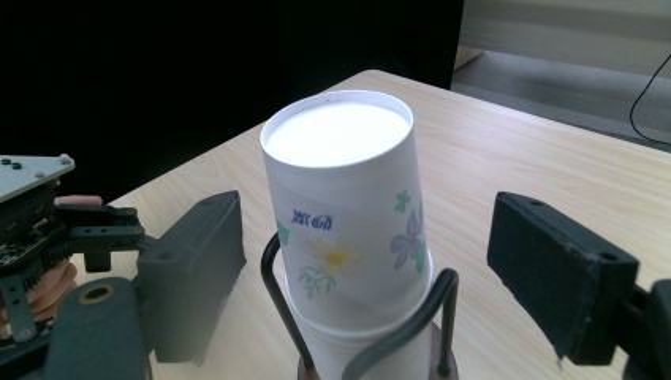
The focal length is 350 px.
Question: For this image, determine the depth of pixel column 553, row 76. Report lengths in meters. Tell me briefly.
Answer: Looks like 1.754 m.

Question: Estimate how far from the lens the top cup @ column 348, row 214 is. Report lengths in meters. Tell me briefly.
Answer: Close to 0.115 m.

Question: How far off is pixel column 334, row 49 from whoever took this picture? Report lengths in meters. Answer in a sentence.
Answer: Pixel column 334, row 49 sits about 1.023 m away.

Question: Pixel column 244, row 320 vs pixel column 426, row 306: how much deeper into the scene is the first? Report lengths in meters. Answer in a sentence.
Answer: Depth difference is 0.153 m.

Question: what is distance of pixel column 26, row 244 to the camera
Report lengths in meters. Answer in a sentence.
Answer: That's 0.224 m.

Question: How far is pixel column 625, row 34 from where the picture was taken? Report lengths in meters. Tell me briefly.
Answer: About 1.211 m.

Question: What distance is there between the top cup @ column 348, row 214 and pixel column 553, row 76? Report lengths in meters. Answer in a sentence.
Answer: It comes to 2.069 m.

